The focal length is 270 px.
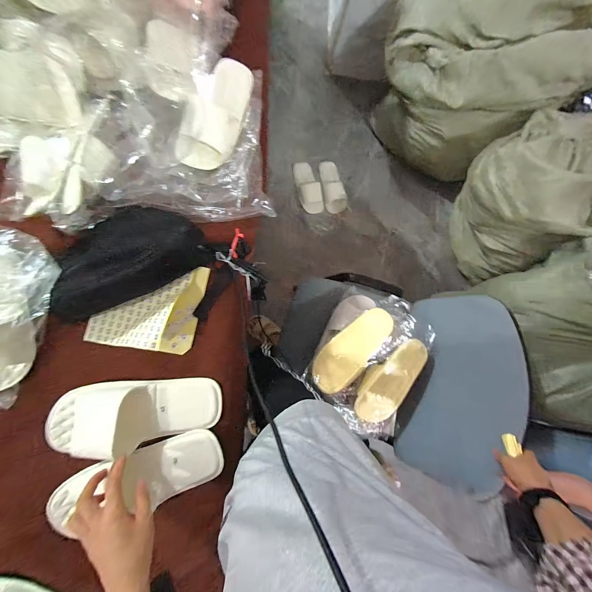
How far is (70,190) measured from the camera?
0.420 metres

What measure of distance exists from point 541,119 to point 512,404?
3.334ft

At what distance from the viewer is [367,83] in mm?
1395

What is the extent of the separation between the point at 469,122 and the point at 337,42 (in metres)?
0.746

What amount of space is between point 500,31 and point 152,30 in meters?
1.158

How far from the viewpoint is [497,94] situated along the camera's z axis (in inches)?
39.46

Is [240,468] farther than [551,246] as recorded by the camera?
No

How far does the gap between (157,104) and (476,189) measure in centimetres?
116.1

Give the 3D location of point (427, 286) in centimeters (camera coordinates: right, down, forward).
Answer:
(67.8, -4.9, 138.4)

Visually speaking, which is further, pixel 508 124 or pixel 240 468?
pixel 508 124

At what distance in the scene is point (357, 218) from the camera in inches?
52.89

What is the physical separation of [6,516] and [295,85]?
193.1 centimetres

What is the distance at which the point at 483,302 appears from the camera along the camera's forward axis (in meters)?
0.689

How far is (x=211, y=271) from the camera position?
1.706 ft

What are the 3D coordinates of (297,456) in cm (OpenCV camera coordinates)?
(0.3, 23.0, 38.5)

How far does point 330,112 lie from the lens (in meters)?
1.534

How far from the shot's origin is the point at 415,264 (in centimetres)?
137.8

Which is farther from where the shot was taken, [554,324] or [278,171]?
[278,171]

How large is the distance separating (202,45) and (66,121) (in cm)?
28.4

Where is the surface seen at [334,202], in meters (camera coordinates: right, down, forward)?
(0.193, -0.467, 1.340)

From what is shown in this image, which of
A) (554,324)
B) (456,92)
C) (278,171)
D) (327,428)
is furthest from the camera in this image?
(278,171)

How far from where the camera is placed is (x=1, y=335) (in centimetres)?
41.5

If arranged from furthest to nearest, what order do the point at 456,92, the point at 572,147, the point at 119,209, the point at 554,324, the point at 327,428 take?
1. the point at 456,92
2. the point at 572,147
3. the point at 554,324
4. the point at 119,209
5. the point at 327,428
